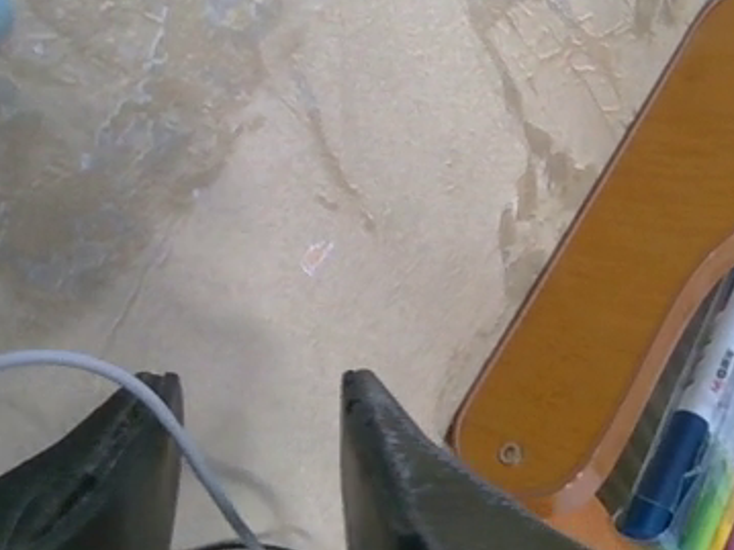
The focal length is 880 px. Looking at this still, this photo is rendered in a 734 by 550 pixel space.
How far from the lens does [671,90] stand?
10.96 inches

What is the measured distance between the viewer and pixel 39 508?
0.278 feet

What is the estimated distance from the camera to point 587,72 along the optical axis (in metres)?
0.257

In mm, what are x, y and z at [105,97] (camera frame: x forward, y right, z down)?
(155, -48, -32)

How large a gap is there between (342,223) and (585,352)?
0.079 m

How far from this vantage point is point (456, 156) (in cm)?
22.5

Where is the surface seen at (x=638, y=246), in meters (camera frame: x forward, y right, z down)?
(0.248, 0.075, -0.008)

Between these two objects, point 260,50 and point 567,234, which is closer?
point 260,50

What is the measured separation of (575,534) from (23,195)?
176 millimetres

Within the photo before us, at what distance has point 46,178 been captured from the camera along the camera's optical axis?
151 mm

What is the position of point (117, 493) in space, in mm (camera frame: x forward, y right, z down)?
(101, -29, 25)

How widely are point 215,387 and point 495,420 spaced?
0.085 m

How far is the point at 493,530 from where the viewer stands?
8.3 cm

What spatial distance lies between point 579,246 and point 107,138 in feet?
0.491

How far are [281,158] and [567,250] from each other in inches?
4.22

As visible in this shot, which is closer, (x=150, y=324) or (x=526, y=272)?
(x=150, y=324)

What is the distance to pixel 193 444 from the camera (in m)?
0.184

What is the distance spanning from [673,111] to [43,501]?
0.235m

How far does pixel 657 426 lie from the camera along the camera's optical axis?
0.278 meters

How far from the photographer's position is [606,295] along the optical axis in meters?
0.244

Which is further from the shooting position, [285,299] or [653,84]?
[653,84]

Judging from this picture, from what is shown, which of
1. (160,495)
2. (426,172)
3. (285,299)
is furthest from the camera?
(426,172)

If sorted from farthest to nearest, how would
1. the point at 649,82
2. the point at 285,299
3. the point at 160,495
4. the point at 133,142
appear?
the point at 649,82
the point at 285,299
the point at 133,142
the point at 160,495
